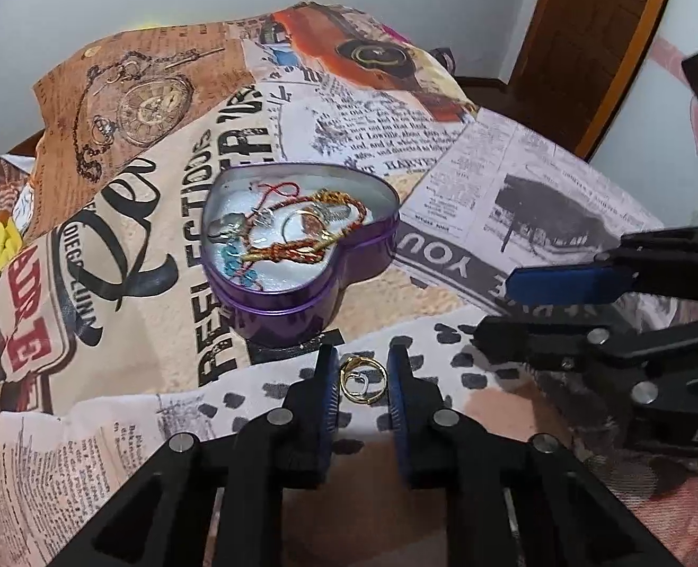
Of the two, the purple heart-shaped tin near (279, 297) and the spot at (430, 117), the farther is the spot at (430, 117).
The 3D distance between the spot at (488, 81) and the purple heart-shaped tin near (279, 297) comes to 231.3 cm.
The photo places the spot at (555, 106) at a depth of 144.0 cm.
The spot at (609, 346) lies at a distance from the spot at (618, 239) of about 18.5 cm.
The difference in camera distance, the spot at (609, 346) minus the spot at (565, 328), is -2.1 cm.
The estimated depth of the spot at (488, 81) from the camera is 173.3 cm.
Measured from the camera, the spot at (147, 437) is 10.0 cm away.
